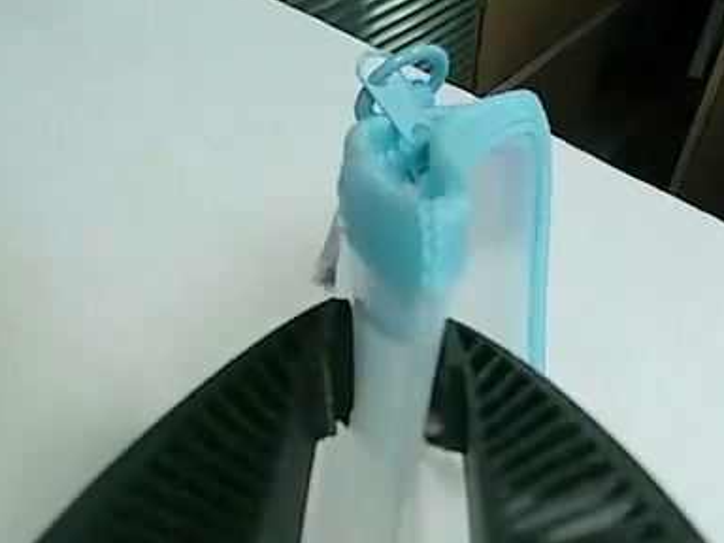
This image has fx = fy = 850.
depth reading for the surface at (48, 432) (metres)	0.333
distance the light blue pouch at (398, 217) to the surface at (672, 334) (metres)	0.276
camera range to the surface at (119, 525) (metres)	0.096
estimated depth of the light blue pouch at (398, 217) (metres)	0.138
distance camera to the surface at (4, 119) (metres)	0.467
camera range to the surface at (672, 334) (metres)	0.376
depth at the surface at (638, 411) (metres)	0.346
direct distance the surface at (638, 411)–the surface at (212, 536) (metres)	0.284
